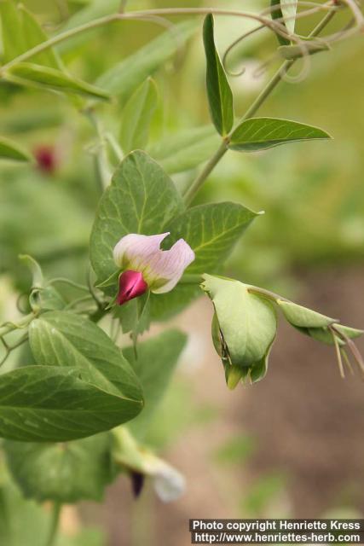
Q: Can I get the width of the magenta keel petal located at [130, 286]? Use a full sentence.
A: The real-world width of the magenta keel petal located at [130, 286] is close to 0.3 inches.
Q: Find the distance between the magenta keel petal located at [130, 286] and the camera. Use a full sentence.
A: The range from the camera to the magenta keel petal located at [130, 286] is 12.6 inches.
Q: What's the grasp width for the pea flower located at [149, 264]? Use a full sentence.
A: The breadth of the pea flower located at [149, 264] is about 0.9 inches.
